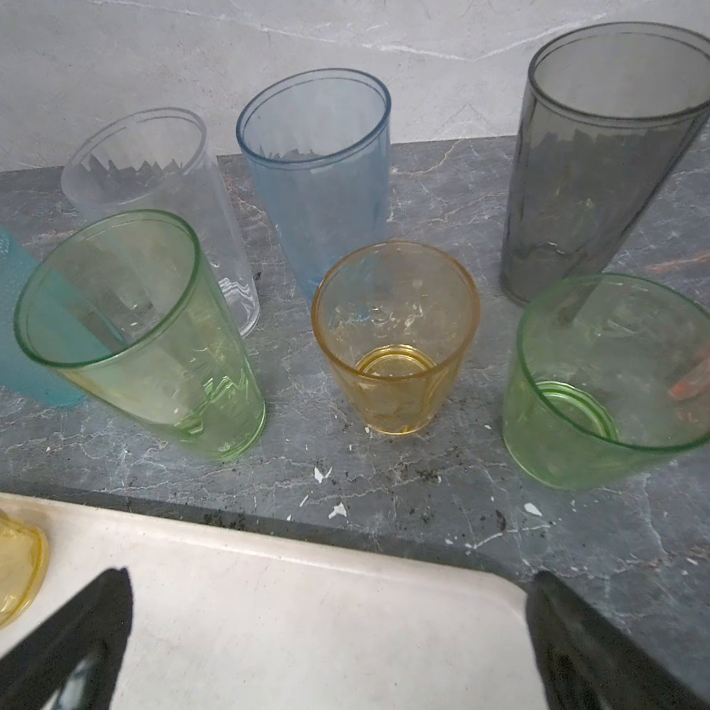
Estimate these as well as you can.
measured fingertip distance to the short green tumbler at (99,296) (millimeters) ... 178
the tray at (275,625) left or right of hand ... left
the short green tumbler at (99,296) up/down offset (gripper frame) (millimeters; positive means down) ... -24
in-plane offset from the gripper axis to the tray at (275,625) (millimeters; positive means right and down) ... [-32, 130]
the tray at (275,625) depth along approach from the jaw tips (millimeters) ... 72
